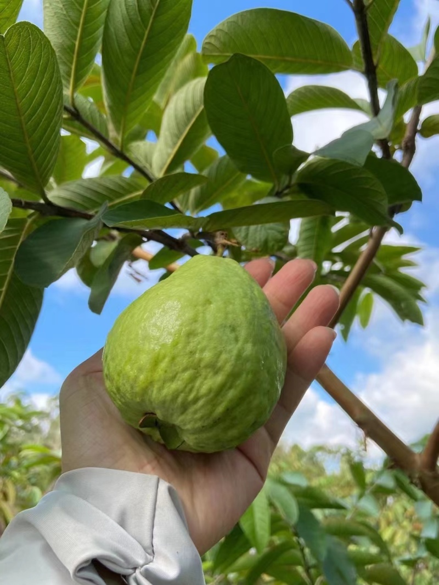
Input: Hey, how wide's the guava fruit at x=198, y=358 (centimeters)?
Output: 9.8 cm
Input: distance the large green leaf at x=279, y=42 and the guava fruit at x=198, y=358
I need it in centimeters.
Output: 25.0 cm
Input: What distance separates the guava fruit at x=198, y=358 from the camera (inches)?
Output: 17.4 in
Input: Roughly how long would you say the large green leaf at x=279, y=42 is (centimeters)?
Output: 9.7 cm
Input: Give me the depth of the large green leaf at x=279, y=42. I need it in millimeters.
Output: 569 mm
